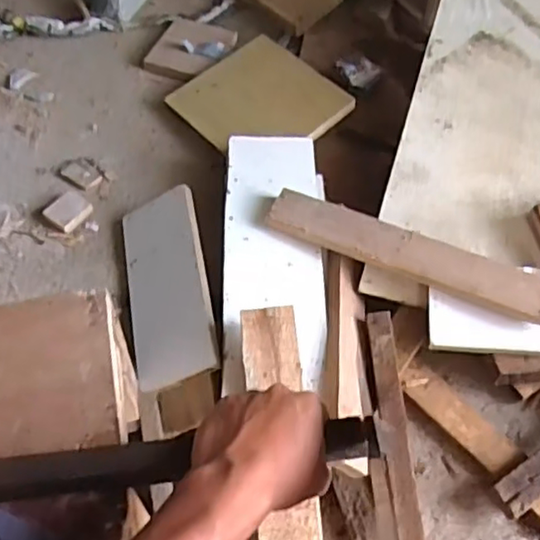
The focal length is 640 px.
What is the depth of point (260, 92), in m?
0.96
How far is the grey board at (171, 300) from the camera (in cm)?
77.8
